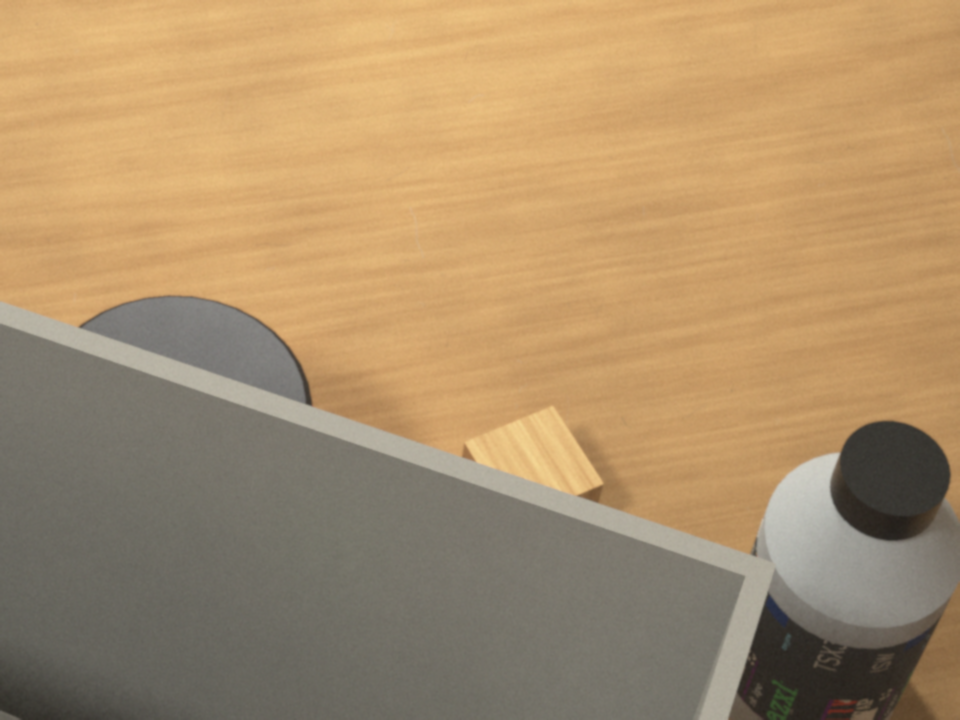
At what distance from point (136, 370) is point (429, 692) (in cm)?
12.5

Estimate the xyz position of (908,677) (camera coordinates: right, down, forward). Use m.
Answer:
(0.124, 0.092, 0.747)

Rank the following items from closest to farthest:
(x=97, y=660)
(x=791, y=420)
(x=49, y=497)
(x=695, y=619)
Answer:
(x=695, y=619) → (x=49, y=497) → (x=97, y=660) → (x=791, y=420)

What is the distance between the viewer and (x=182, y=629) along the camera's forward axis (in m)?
0.653

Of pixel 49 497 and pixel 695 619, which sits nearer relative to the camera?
pixel 695 619

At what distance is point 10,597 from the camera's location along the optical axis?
670mm

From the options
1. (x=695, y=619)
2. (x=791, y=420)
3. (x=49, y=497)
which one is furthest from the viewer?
(x=791, y=420)

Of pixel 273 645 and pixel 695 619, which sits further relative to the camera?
pixel 273 645

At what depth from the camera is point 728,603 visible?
1.835 feet

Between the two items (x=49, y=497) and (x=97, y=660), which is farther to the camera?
(x=97, y=660)

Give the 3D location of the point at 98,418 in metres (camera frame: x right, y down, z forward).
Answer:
(-0.086, 0.013, 0.585)

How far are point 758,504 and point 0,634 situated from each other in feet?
0.834

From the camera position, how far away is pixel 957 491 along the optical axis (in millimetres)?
831

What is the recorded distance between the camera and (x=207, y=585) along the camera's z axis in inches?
24.81

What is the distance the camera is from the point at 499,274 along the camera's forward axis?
862mm

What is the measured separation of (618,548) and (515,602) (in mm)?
41

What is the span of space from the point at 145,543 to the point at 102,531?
0.44 inches

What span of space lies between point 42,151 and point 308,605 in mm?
302

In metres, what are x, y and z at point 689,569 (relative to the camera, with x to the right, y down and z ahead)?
(0.045, 0.045, 0.554)

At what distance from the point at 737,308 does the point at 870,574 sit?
0.185 m

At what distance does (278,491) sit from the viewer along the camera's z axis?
1.916 ft

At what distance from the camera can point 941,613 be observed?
71.9 centimetres

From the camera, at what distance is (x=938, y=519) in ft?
2.302
